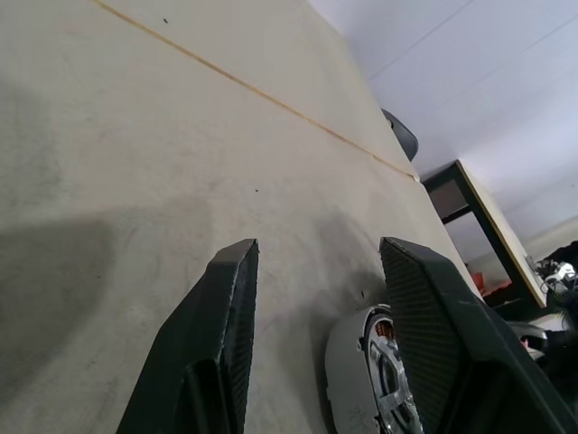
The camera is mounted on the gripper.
Along the viewing direction, how far away is pixel (41, 221) in centimetres? Reply in plain English.
=> Its depth is about 10.7 cm.
between pixel (285, 382) and pixel (342, 259) which is further from camera
Reply in plain English.
=> pixel (342, 259)
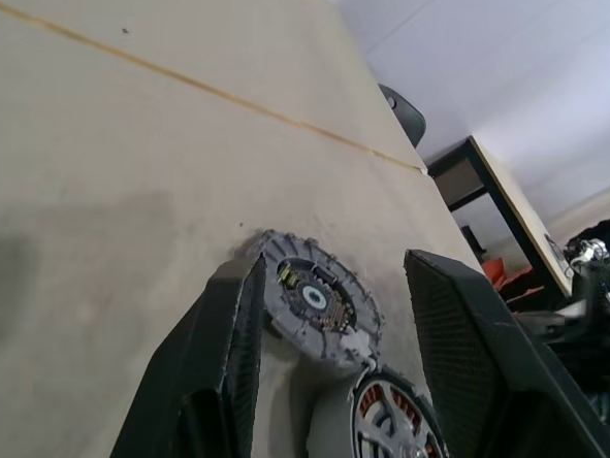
Along the viewing direction, how far away is pixel (405, 391) in centimetres? Reply in plain English.
=> Its depth is about 20.8 cm.
between pixel (289, 436) and pixel (358, 295) which is further from camera
Reply in plain English.
=> pixel (358, 295)
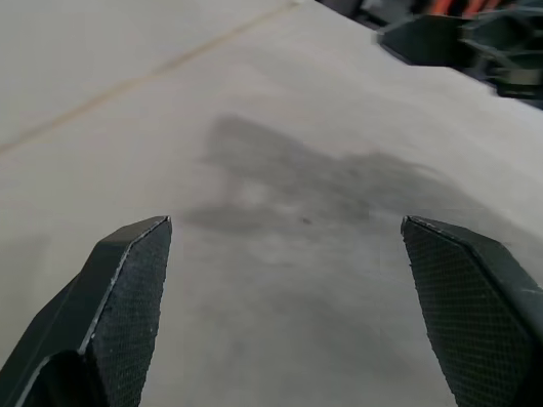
Along the viewing direction, how far away is pixel (469, 320) in centimetres? Reply in plain English.
=> Its depth is about 7.5 cm.
between pixel (50, 328) and pixel (453, 235) which is further from camera
Reply in plain English.
=> pixel (453, 235)
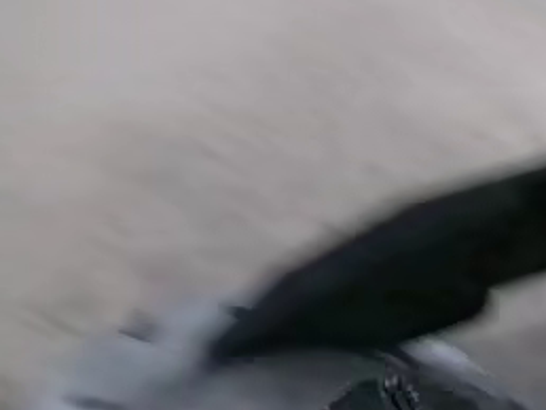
Along the viewing direction, how far away is pixel (475, 214) in centimetres? Reply in plain English.
=> Its depth is about 13.8 cm.
between pixel (30, 330) and pixel (360, 267) which is further from camera
Reply in plain English.
=> pixel (30, 330)
